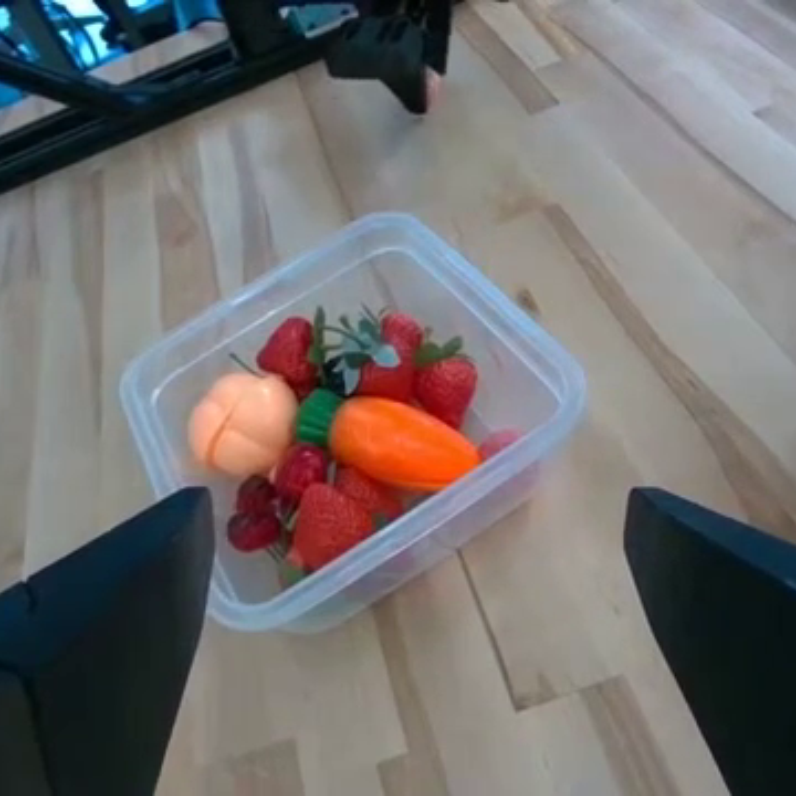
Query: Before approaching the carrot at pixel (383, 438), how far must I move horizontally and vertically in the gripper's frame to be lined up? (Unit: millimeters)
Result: 7 mm to the left, 74 mm down
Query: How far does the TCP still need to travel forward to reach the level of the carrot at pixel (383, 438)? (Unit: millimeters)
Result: about 198 mm
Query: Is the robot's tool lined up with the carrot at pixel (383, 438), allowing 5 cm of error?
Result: no
